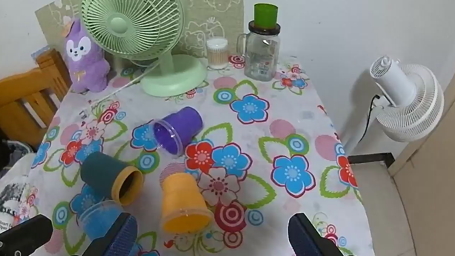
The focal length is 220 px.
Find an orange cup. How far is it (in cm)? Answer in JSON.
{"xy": [185, 210], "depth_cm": 26.2}
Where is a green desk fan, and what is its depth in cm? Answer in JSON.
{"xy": [133, 7], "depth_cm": 27.5}
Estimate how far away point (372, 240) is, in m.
0.276
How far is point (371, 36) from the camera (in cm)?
49.8
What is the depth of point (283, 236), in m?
0.302
